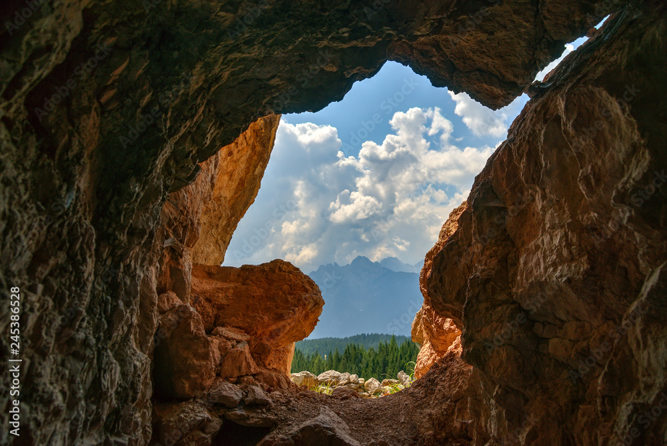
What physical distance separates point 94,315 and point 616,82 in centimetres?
771

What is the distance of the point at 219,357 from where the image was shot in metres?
8.43

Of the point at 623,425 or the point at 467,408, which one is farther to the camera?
the point at 467,408

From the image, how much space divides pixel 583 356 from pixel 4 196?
24.7 feet

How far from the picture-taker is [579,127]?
456 cm

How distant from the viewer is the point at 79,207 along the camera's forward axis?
4.03m

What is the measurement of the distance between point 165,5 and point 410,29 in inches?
153

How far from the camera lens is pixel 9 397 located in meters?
3.07

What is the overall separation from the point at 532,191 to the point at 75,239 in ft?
23.8

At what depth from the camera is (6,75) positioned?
2.91 metres

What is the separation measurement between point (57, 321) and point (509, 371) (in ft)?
22.5

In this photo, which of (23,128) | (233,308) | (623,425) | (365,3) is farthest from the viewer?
(233,308)

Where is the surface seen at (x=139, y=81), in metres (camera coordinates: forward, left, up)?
(4.53, 2.76, 2.01)

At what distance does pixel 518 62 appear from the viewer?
21.0 ft

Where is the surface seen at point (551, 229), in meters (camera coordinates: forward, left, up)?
(5.34, -3.67, -0.11)

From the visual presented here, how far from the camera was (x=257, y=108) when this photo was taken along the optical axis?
6555 mm

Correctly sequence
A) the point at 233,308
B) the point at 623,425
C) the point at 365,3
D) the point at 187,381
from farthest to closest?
1. the point at 233,308
2. the point at 187,381
3. the point at 365,3
4. the point at 623,425

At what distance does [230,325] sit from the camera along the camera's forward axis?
10.2m

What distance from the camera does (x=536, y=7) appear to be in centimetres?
569

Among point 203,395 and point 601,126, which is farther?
point 203,395

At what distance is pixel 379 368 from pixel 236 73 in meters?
30.2

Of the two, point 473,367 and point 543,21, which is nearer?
point 543,21

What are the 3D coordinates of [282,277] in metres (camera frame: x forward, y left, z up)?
(11.72, 1.88, -2.01)
